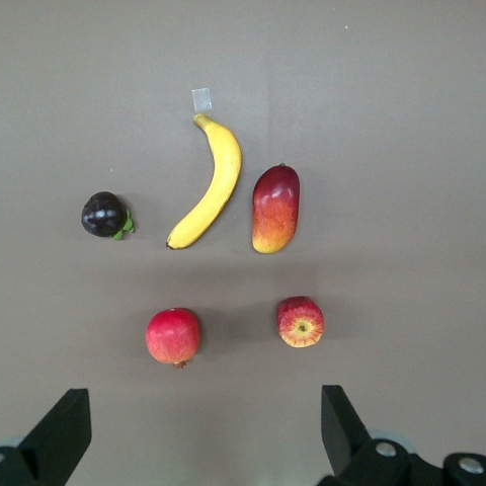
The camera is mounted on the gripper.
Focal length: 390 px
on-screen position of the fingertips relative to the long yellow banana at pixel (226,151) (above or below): below
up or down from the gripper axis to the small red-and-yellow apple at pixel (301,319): down
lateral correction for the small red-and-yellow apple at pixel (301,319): right
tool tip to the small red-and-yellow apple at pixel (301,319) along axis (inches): 14
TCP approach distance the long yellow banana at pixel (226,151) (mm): 378
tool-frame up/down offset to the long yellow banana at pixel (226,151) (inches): 6 up
